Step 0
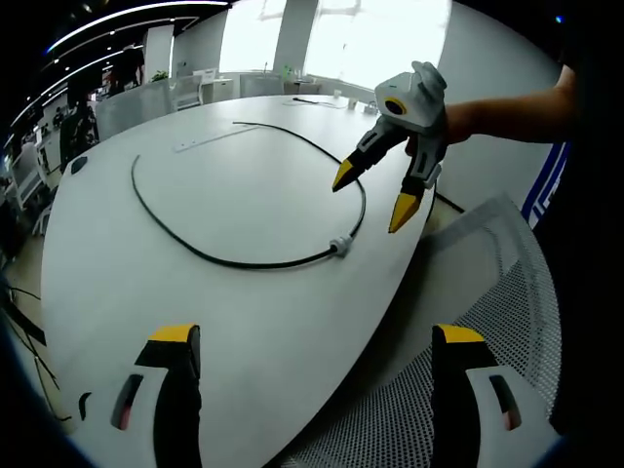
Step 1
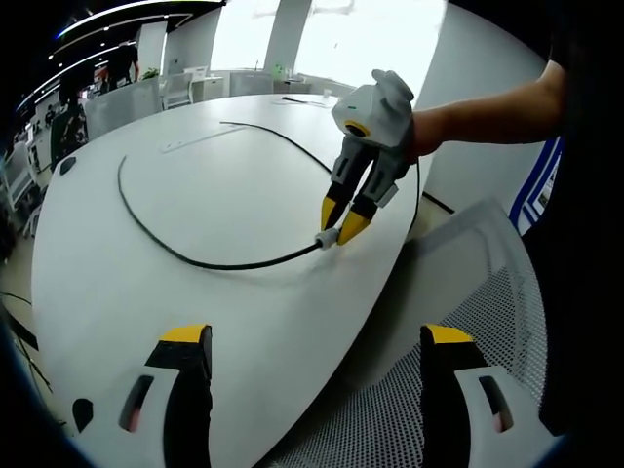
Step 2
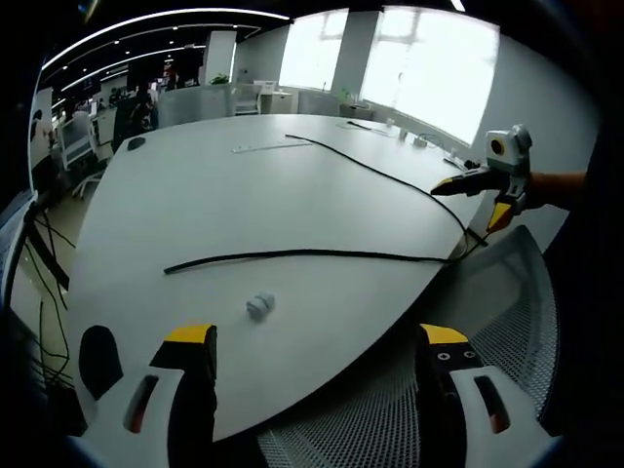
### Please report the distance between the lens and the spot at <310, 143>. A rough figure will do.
Around 704mm.

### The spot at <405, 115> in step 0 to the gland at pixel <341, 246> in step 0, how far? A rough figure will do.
Around 183mm.

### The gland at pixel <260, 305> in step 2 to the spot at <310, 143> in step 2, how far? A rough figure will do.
Around 647mm.

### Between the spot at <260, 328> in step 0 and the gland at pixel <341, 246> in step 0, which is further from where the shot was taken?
The gland at pixel <341, 246> in step 0.

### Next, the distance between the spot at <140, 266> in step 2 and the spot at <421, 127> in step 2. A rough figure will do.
Around 2896mm.

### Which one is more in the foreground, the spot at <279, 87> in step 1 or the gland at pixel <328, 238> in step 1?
The gland at pixel <328, 238> in step 1.

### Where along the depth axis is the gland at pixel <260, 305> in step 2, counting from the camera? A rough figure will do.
Around 208mm.

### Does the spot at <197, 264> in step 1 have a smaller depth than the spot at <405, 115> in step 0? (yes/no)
No.

